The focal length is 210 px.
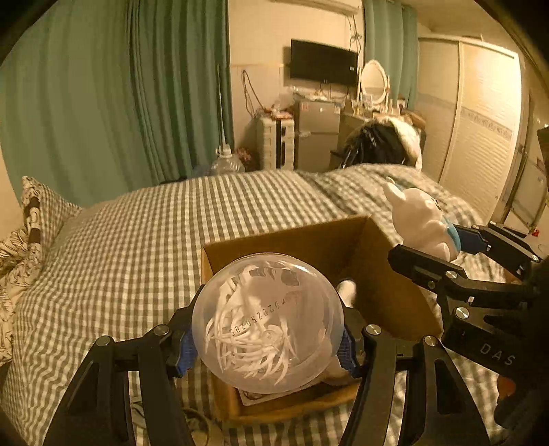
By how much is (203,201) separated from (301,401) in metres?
0.43

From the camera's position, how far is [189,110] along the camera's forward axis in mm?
1670

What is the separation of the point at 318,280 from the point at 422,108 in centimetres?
291.3

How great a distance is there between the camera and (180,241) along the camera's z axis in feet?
1.26

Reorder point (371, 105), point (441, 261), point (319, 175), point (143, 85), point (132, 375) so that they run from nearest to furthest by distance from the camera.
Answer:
point (441, 261) < point (132, 375) < point (319, 175) < point (143, 85) < point (371, 105)

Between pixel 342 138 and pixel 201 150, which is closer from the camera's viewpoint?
pixel 342 138

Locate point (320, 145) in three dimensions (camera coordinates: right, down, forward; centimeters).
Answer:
(48.5, -79.9, 172.1)

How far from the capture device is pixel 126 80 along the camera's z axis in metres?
1.18

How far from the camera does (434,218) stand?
99 millimetres

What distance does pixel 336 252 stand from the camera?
29.0cm

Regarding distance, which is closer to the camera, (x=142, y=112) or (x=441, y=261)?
(x=441, y=261)

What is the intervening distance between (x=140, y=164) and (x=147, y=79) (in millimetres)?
850

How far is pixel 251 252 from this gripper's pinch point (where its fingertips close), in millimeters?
115

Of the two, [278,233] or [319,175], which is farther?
[319,175]

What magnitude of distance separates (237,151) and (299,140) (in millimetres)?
579

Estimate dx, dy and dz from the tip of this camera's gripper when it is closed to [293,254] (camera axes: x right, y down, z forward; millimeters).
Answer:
(35, -10, 137)

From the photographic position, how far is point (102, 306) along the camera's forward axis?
0.27 m

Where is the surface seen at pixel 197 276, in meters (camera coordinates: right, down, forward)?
(-0.114, 0.067, 0.331)

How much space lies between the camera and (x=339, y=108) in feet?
5.11

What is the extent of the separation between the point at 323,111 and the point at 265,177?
4.728ft

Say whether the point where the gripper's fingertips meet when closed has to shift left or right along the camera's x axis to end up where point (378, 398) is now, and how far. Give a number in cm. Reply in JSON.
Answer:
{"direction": "right", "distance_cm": 3.3}

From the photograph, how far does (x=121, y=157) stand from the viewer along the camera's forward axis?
1271mm

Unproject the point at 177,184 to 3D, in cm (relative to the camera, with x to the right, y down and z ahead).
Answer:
(-24.8, -14.2, 54.6)

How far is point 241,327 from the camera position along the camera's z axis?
3.27 inches

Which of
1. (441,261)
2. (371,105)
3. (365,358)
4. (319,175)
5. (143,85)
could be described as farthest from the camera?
(371,105)

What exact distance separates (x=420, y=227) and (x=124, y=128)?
193.8cm

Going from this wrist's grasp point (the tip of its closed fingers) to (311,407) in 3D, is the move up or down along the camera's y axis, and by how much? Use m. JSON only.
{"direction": "down", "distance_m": 0.104}
